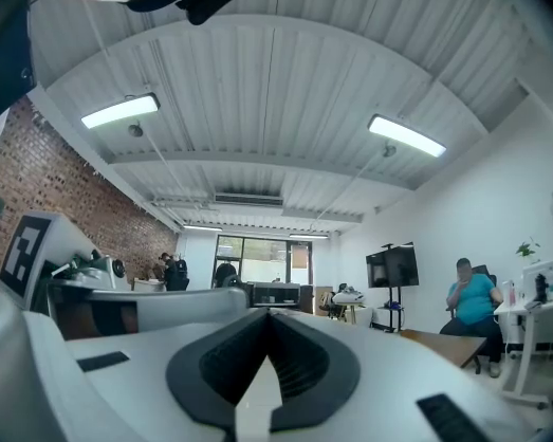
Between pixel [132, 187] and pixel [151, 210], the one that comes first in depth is pixel [132, 187].
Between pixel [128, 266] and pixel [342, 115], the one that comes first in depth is pixel [342, 115].
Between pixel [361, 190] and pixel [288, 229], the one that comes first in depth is pixel [361, 190].
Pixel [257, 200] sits 3.22 meters from the camera.
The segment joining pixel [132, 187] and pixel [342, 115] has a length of 4.24 meters.
